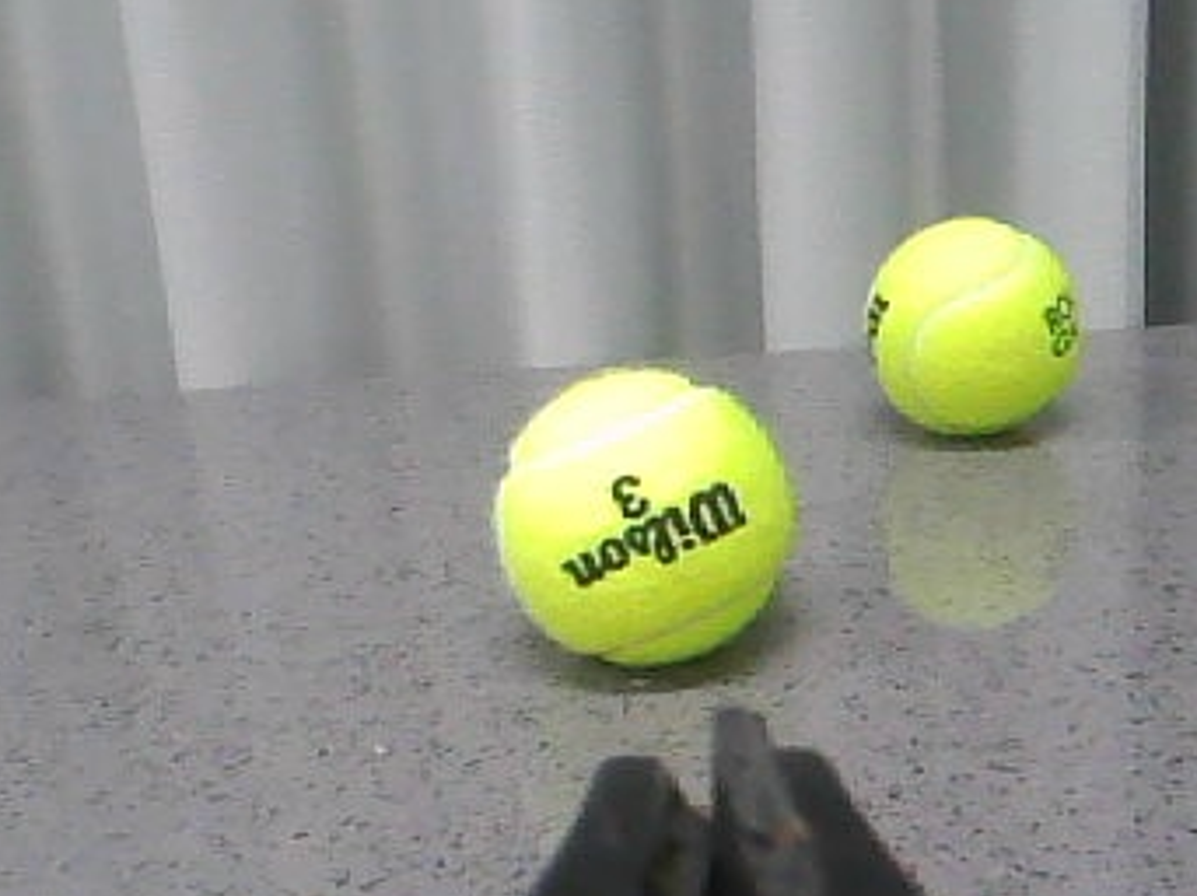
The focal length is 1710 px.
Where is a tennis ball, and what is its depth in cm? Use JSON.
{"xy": [649, 509], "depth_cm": 36.4}
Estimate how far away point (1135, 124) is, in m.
0.646
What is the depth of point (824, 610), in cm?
42.0
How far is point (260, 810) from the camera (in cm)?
34.4
